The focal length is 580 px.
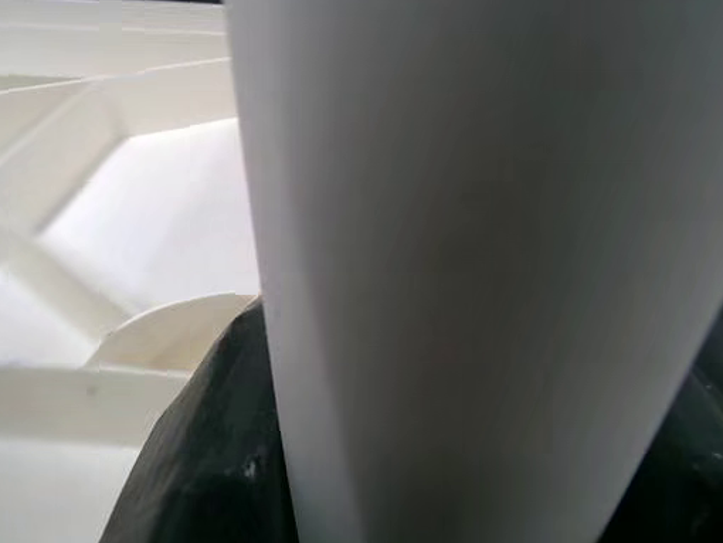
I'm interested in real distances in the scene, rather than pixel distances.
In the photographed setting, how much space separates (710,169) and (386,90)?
0.092 feet

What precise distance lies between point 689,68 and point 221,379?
5.4 centimetres

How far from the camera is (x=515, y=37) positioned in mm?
43

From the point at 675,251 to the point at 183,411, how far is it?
0.171ft

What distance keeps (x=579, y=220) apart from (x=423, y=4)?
0.073 ft

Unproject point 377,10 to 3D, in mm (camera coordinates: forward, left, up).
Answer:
(43, -1, 20)

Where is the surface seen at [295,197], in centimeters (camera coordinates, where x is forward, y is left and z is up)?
(5.3, 0.6, 0.7)

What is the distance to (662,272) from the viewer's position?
5.2 cm

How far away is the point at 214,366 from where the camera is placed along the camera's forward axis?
67mm

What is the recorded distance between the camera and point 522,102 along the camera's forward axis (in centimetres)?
4.5

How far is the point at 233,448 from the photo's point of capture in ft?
0.189

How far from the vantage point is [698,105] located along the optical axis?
4.4 centimetres

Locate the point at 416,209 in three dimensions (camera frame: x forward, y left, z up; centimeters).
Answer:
(5.0, -0.5, 0.6)

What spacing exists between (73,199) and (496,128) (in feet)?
0.948

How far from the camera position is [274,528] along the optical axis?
59mm

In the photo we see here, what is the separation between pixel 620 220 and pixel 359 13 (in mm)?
28

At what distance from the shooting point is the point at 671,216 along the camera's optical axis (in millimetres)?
49

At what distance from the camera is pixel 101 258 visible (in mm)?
248
